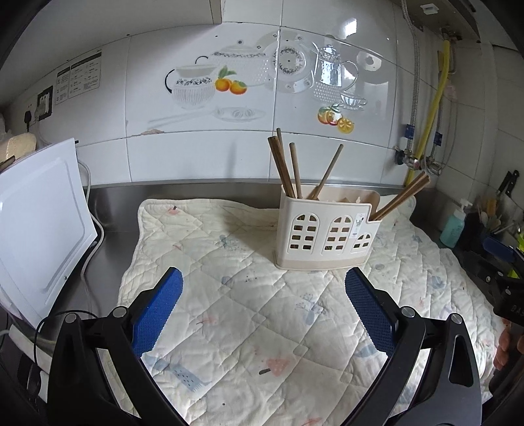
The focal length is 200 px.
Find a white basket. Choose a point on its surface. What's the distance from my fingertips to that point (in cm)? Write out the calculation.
Where the fingertips would meet: at (263, 264), depth ~ 13.1 cm
White basket: at (323, 234), depth ~ 32.6 cm
Forward = object depth - fingertip depth = 32.6 - 13.1 = 19.5 cm
Right of the fingertips ~ 9.9 cm
Down from the fingertips ~ 0.3 cm
Total distance = sqrt(forward**2 + right**2 + down**2) = sqrt(19.5**2 + 9.9**2 + 0.3**2) = 21.9 cm
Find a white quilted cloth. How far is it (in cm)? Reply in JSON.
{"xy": [257, 342], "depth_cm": 22.7}
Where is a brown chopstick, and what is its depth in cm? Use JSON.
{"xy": [422, 179], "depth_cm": 25.7}
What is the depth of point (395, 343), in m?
0.053
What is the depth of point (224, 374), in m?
0.180
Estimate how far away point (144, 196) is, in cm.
40.6
